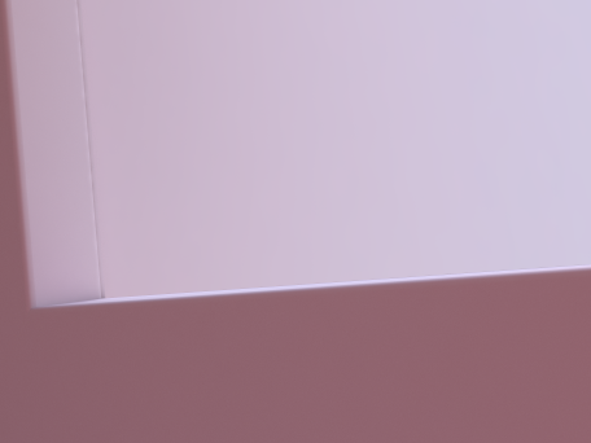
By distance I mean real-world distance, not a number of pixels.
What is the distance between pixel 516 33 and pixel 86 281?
8.38 ft

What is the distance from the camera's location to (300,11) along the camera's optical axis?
3815 millimetres

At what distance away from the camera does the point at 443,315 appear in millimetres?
2013

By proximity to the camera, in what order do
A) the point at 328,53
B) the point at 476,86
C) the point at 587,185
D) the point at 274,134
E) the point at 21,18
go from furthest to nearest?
the point at 587,185
the point at 476,86
the point at 328,53
the point at 274,134
the point at 21,18

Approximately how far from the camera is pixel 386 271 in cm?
404

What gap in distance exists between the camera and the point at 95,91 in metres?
3.12

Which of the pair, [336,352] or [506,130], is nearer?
[336,352]

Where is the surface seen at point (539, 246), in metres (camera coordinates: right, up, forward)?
(0.99, -0.11, 4.84)

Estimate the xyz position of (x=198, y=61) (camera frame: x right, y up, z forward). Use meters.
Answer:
(-0.29, 0.48, 3.44)

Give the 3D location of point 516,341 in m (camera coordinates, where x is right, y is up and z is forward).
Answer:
(0.36, -0.20, 1.92)

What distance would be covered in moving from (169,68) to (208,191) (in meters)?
0.38

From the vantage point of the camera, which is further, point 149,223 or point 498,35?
point 498,35

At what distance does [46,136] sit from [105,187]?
0.29 meters

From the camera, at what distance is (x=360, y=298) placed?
2.13m

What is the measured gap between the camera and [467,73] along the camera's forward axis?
14.9 feet

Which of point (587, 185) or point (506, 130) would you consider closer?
point (506, 130)

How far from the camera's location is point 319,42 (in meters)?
3.88

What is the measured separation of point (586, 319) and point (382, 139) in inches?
90.5

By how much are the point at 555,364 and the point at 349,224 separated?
6.74 ft

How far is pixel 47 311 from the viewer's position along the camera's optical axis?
9.02ft

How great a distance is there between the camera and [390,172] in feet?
13.5

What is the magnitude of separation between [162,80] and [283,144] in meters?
0.53

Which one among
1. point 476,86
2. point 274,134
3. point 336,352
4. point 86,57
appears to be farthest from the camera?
point 476,86
